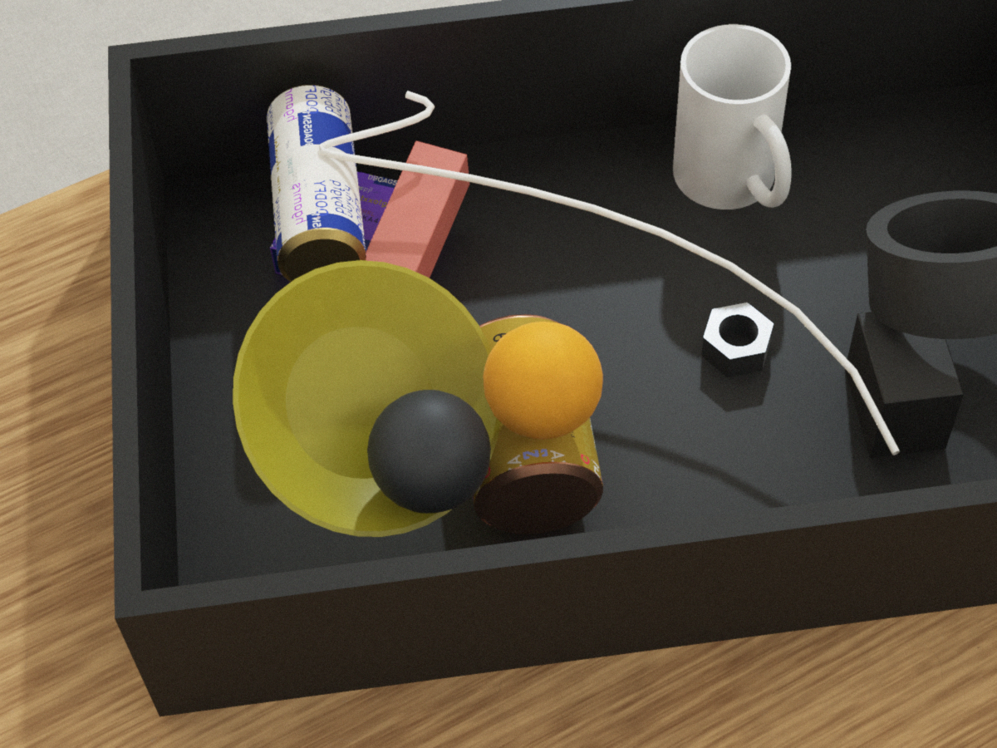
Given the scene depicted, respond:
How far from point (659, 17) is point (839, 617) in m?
0.40

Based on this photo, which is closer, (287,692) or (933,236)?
(287,692)

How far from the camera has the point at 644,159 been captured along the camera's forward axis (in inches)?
47.44

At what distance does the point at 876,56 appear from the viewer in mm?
1198

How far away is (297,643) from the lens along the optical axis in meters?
0.94

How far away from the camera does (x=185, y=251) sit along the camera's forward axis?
1.17m

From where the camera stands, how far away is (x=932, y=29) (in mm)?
1184

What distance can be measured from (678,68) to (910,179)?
0.17 metres

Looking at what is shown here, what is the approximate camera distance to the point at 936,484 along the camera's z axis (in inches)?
41.57

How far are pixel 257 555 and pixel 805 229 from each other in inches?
16.27

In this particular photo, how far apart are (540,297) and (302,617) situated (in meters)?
0.31

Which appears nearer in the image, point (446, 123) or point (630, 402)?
point (630, 402)

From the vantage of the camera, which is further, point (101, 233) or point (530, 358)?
point (101, 233)

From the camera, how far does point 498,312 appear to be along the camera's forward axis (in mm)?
1137

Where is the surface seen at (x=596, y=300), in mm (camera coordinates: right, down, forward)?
(63, -47, 1140)

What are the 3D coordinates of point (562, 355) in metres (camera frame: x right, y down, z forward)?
(0.034, -0.010, 0.950)

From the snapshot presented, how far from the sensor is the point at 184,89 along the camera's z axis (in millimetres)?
1138
